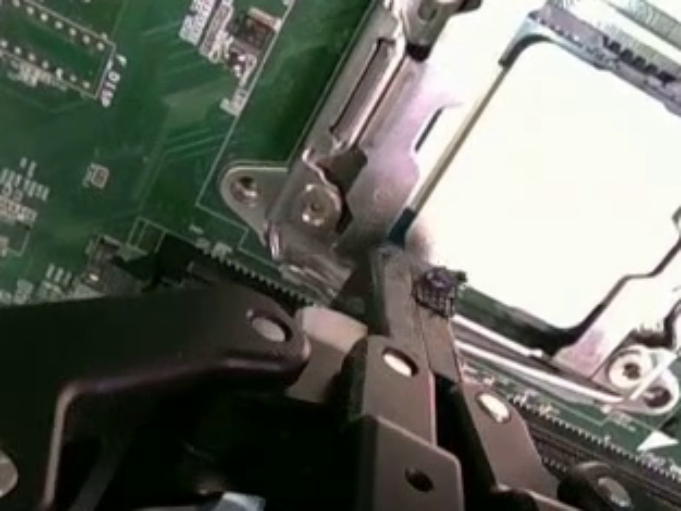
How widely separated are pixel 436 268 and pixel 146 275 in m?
0.055

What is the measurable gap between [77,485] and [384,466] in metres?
0.032

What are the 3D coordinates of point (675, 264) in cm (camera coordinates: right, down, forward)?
(6.1, 0.2, 15.7)

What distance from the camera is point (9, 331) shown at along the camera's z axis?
8.6cm

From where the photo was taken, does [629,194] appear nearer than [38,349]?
No

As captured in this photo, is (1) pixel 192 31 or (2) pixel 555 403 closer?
(1) pixel 192 31

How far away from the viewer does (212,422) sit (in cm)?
10.2

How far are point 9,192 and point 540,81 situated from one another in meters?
0.099

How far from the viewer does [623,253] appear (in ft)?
0.510

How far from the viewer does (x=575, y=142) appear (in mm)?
146

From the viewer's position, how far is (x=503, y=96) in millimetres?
143

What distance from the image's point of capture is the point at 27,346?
0.278ft

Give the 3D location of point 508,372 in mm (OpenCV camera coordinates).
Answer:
(34, 24, 176)

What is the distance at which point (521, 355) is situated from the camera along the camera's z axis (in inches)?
6.74

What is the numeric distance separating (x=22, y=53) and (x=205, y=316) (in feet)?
0.243

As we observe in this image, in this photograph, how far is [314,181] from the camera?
154 millimetres

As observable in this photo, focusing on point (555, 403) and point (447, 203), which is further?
point (555, 403)

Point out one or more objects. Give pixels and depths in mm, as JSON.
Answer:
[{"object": "cpu cover", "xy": [475, 1], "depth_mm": 139}, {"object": "green circuit board", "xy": [138, 33], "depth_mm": 150}]
